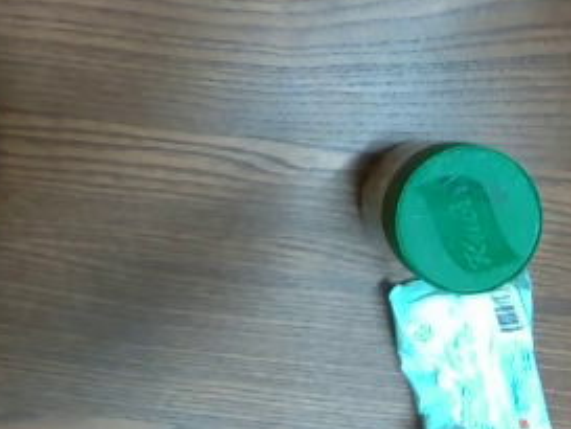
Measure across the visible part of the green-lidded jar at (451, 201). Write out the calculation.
Real size: about 6.3 cm
Opposite edges: (451, 143), (451, 289)
Size in the image = 289 - 143 = 146 px
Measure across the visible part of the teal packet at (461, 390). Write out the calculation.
Real size: about 6.4 cm
Opposite edges: (417, 397), (539, 378)
Size in the image = sqrt((539 - 417)^2 + (397 - 378)^2) = 123 px
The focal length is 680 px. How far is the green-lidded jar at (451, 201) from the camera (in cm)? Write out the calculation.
Distance = focal length * real size / size in the image = 680 * 6.3 / 146 = 29.3 cm
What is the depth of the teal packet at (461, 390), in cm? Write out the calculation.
Distance = focal length * real size / size in the image = 680 * 6.4 / 123 = 35.4 cm
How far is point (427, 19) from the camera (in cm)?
37.4
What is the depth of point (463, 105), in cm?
37.7
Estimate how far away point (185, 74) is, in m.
0.369
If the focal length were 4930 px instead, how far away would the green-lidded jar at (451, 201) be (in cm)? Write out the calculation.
Distance = focal length * real size / size in the image = 4930 * 6.3 / 146 = 212.7 cm
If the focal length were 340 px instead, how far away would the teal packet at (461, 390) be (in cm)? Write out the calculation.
Distance = focal length * real size / size in the image = 340 * 6.4 / 123 = 17.7 cm
